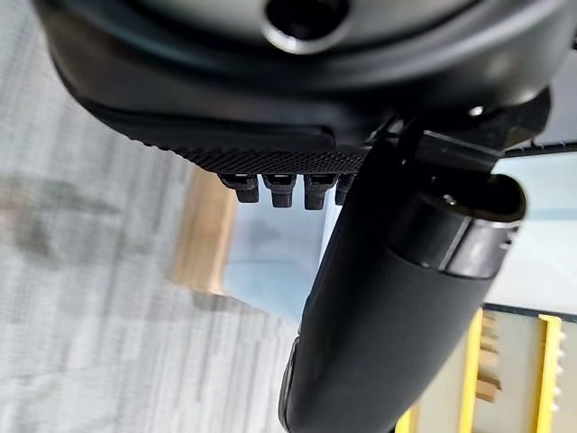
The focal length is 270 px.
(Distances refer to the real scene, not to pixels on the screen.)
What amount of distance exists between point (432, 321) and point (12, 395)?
30.55 inches

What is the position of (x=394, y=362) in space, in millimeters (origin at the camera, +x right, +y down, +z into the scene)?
(24, 34, 69)

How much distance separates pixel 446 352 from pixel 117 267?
0.727 m

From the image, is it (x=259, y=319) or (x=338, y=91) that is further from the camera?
(x=259, y=319)

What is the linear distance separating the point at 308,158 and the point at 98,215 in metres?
0.669

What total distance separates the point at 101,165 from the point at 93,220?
12.0cm

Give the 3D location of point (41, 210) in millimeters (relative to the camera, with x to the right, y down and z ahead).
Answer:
(-498, -33, 516)

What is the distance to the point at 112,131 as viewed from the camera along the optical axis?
0.596m

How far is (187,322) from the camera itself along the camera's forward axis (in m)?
0.787

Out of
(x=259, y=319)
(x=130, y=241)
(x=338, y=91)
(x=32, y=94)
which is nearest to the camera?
(x=338, y=91)

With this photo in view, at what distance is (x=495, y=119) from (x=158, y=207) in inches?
29.69

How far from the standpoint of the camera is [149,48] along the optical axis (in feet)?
0.137

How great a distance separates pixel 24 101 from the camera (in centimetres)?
48.3

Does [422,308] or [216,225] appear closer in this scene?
[422,308]

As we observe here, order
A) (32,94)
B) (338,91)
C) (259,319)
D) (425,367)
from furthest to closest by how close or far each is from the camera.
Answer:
(259,319) → (32,94) → (425,367) → (338,91)

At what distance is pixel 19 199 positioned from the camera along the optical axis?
0.490 m

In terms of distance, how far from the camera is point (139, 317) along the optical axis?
67.6 cm

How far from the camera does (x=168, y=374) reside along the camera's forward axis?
2.461 feet

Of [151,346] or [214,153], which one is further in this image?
[151,346]

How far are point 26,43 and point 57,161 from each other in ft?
0.698

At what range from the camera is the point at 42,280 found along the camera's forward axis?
525 millimetres

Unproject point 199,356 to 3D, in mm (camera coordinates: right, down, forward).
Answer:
(-310, 394, 830)

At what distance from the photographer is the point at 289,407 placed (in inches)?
3.69
